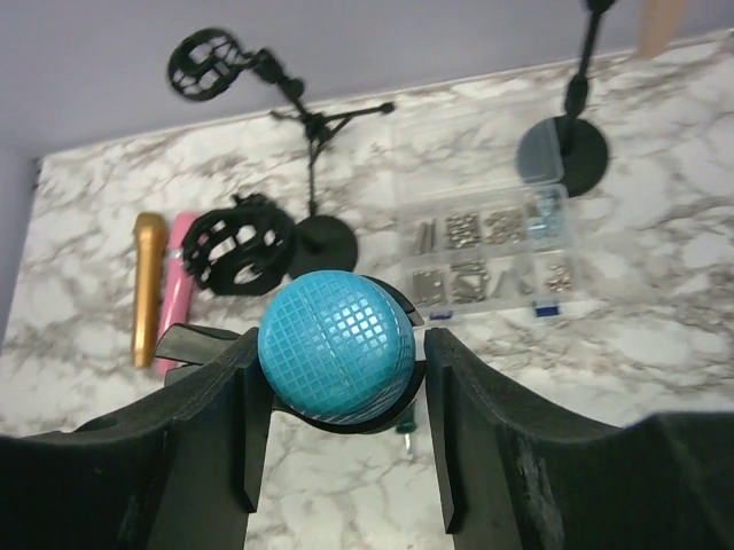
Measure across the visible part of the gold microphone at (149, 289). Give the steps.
Actual size ≈ 22.8 cm
Edge pixels: (148, 366), (151, 212)
Size in the image = √((151 − 148)² + (366 − 212)²) = 154 px
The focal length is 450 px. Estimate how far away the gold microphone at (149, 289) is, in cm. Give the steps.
Depth = focal length × actual size ÷ size in the image = 450 × 22.8 ÷ 154 = 66.6 cm
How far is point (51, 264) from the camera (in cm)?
76.3
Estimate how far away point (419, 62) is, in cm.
61.7
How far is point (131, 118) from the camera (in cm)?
74.2
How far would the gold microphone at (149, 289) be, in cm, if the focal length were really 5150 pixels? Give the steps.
Depth = focal length × actual size ÷ size in the image = 5150 × 22.8 ÷ 154 = 762.5 cm
